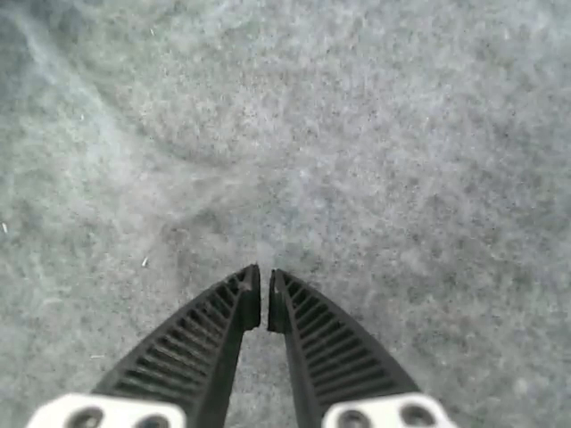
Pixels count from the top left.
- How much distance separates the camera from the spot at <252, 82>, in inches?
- 5.9in.
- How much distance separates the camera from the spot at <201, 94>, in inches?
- 5.9in.
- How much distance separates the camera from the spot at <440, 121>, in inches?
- 5.8in.
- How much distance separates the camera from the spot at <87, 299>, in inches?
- 5.5in.
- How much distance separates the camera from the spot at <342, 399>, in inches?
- 3.2in.
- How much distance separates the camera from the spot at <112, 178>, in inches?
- 5.8in.
